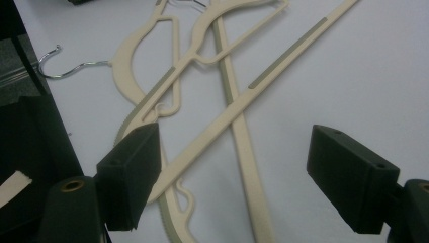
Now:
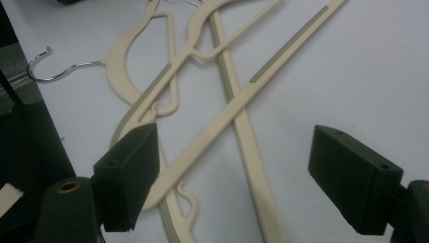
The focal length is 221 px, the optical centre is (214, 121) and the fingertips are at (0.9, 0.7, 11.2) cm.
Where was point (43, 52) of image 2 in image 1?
[52, 50]
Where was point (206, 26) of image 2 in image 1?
[210, 32]
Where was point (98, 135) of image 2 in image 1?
[103, 132]
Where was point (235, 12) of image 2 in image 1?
[238, 19]
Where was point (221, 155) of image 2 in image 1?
[220, 155]
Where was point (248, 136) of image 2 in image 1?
[244, 138]
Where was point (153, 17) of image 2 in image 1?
[159, 20]
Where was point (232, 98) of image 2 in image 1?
[231, 103]
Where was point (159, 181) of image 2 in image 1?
[159, 179]
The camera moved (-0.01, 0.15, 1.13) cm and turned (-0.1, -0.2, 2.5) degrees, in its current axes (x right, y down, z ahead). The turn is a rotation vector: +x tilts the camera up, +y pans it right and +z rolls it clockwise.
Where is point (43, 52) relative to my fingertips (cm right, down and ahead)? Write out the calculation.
Same point in image 1: (52, 50)
Lens distortion: small
Without the rotation = (52, 50) rotated by (0.1, 0.2, -2.5) degrees = (50, 57)
Shift in x = 50 - 43 = 7 px, too small to triangulate
Estimated depth ~ 24.1 cm
Right of the camera ~ -18.9 cm
Down from the camera ~ -7.7 cm
Offset = (right, down, depth) - fingertips = (-18.9, -7.7, 24.1) - (0.9, 0.7, 11.2) = (-19.8, -8.4, 12.9) cm
Between the fingers? no
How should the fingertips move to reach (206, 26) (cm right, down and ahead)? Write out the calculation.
Same point in image 1: (210, 32)
Lens distortion: small
Without the rotation = (210, 32) rotated by (0.1, 0.2, -2.5) degrees = (207, 32)
Shift in y = 32 - 26 = 6 px, too small to triangulate
Estimated depth ~ 25.5 cm
Right of the camera = (x - centre x) * depth / focal length = (206 - 214) * 25.5 / 221 = -0.9 cm
Down from the camera = (y - centre y) * depth / focal length = (26 - 121) * 25.5 / 221 = -11.0 cm
Offset = (right, down, depth) - fingertips = (-0.9, -11.0, 25.5) - (0.9, 0.7, 11.2) = (-1.8, -11.7, 14.3) cm
Between the fingers? no
